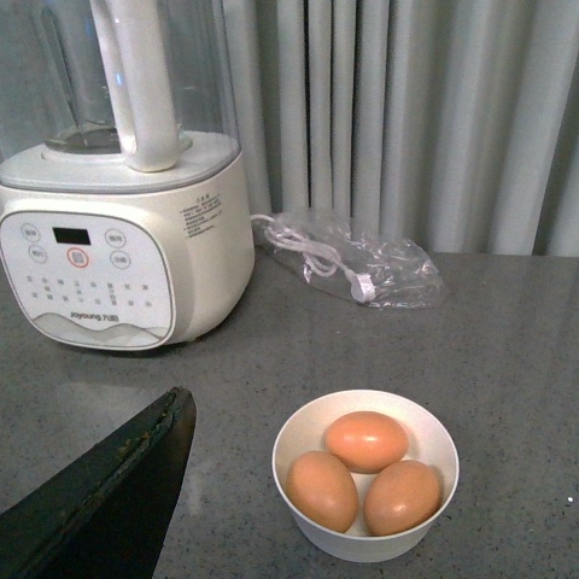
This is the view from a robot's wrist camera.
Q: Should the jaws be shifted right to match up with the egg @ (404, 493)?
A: Yes.
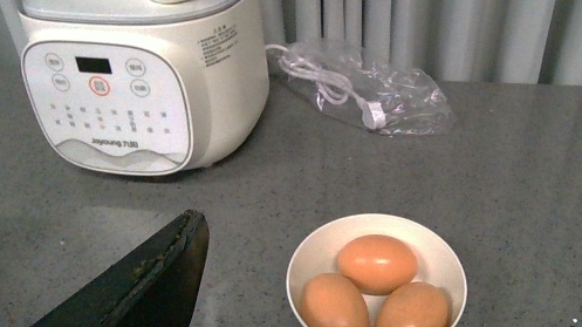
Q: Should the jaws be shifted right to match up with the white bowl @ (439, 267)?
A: Yes.
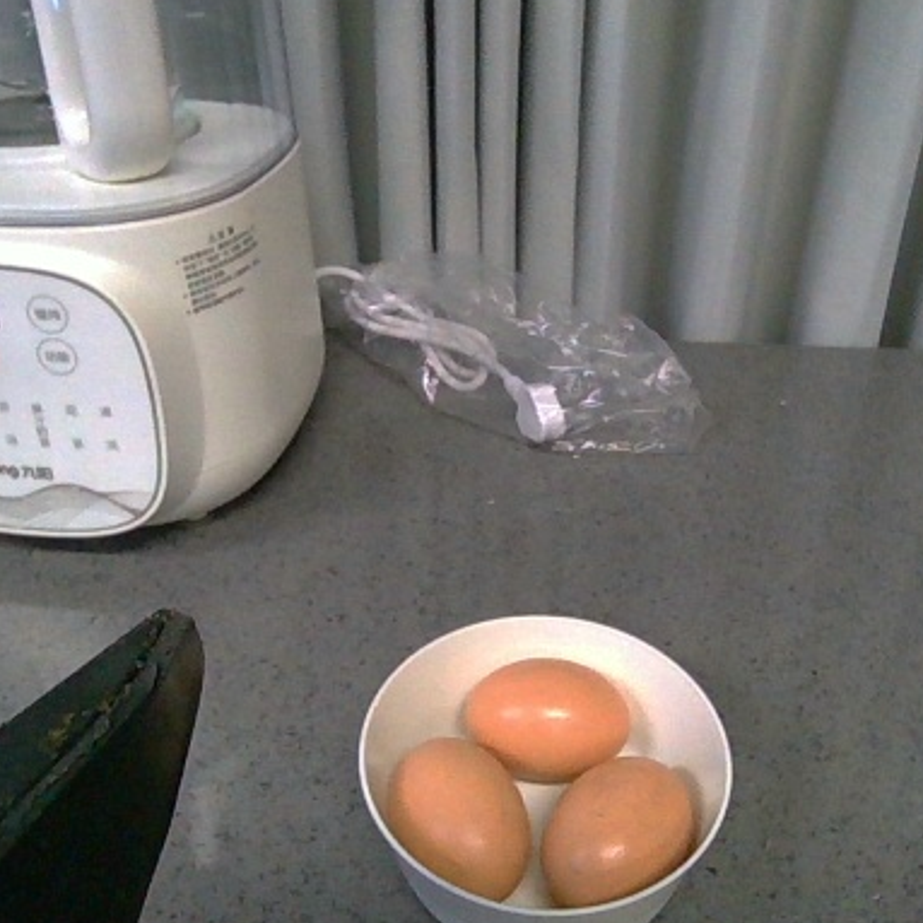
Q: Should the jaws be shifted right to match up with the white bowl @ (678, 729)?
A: Yes.
